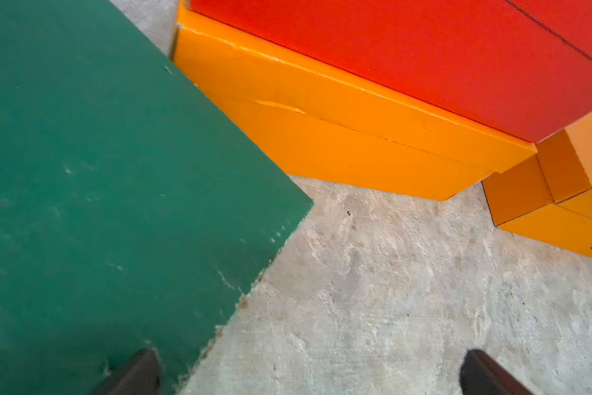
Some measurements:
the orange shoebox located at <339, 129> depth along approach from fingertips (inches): 7
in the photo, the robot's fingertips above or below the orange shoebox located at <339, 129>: below
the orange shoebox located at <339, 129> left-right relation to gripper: right
